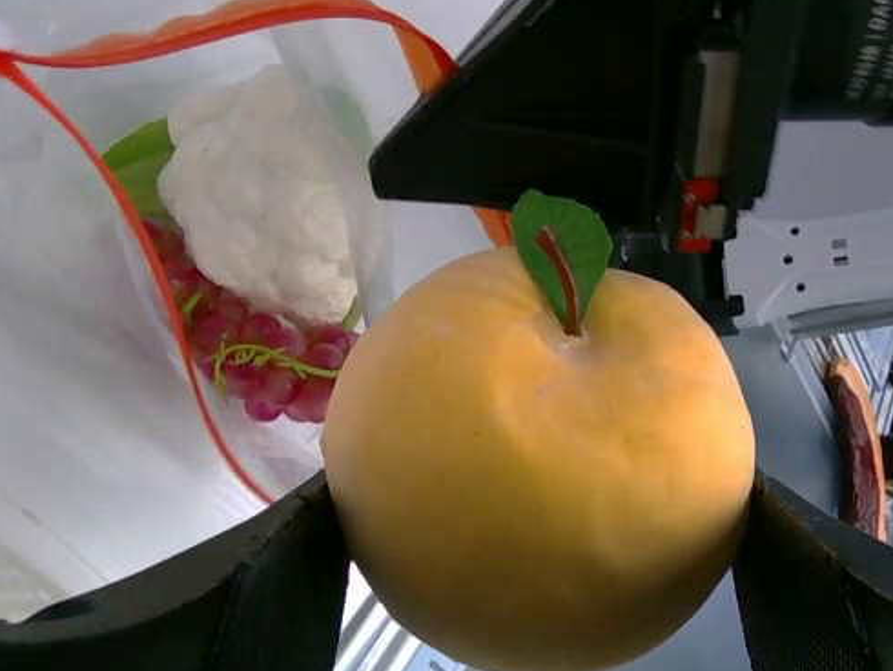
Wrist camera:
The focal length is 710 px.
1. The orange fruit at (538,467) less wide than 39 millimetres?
no
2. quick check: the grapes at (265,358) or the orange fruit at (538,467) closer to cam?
orange fruit
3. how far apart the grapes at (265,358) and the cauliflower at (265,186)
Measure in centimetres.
7.7
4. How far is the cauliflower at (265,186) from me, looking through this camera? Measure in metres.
0.311
